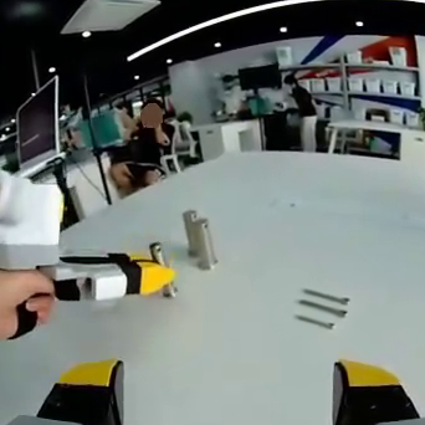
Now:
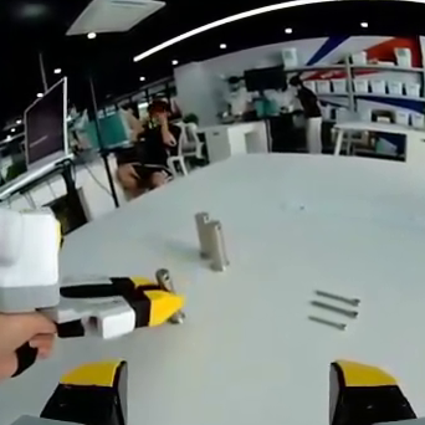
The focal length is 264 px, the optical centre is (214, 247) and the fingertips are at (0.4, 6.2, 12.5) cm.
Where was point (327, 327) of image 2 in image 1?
[315, 326]
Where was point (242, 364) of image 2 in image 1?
[230, 363]
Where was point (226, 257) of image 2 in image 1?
[214, 256]
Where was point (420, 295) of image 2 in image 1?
[412, 293]
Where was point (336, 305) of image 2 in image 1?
[324, 303]
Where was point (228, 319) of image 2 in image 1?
[215, 318]
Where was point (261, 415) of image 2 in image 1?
[250, 415]
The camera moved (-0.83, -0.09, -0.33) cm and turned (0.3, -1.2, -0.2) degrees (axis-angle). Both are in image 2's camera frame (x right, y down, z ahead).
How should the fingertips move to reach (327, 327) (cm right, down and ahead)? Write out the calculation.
Same point in image 1: (315, 326)
Lens distortion: too large to triangulate
Depth by eye ≈ 23.2 cm
Right of the camera ≈ 11.0 cm
Down from the camera ≈ 7.7 cm
From the fingertips = (right, down, depth) - fingertips = (11.0, 7.7, 23.2) - (0.4, 6.2, 12.5) = (10.6, 1.5, 10.7) cm
Between the fingers? no
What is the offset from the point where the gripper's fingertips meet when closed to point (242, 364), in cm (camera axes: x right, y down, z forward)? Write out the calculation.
Same point in image 1: (230, 363)
Lens distortion: too large to triangulate
Depth by eye ≈ 21.4 cm
Right of the camera ≈ 2.5 cm
Down from the camera ≈ 10.2 cm
From the fingertips = (right, down, depth) - fingertips = (2.5, 10.2, 21.4) - (0.4, 6.2, 12.5) = (2.1, 4.0, 8.9) cm
Between the fingers? no
